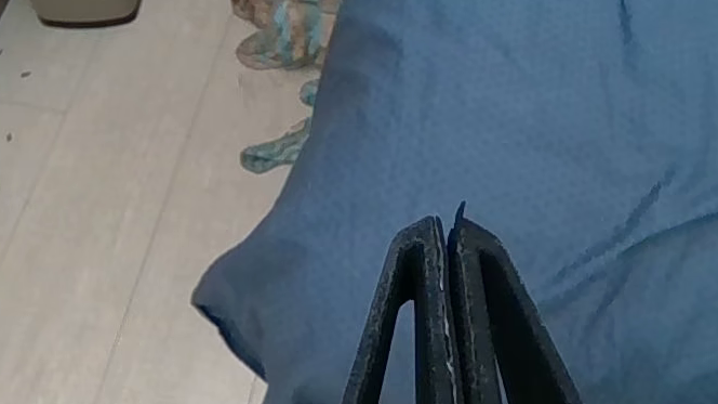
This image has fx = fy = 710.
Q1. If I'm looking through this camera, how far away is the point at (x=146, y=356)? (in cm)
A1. I'd estimate 102.5 cm.

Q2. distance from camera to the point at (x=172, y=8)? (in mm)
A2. Somewhere near 1309 mm.

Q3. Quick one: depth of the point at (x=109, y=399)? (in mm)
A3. The point at (x=109, y=399) sits about 993 mm away.

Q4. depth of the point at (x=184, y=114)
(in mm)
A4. Approximately 1213 mm.

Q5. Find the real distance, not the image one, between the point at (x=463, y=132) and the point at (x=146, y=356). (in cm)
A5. I'd say 75.1 cm.

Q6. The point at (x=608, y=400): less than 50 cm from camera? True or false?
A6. True

